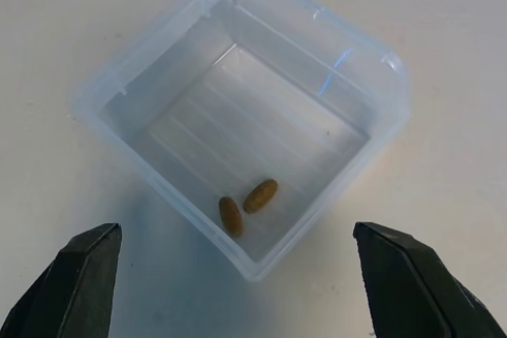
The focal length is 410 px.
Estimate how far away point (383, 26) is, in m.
0.21
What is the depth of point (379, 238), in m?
0.11
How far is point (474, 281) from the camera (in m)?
0.16
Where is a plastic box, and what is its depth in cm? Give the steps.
Location: (244, 120)
Edges: (161, 196), (336, 15)
Apparent size = √((336 - 161)² + (196 - 15)²) = 252 px
True size ≈ 11.7 cm
Distance from the camera = focal length · true size / apparent size = 410 · 11.7 / 252 = 19.0 cm
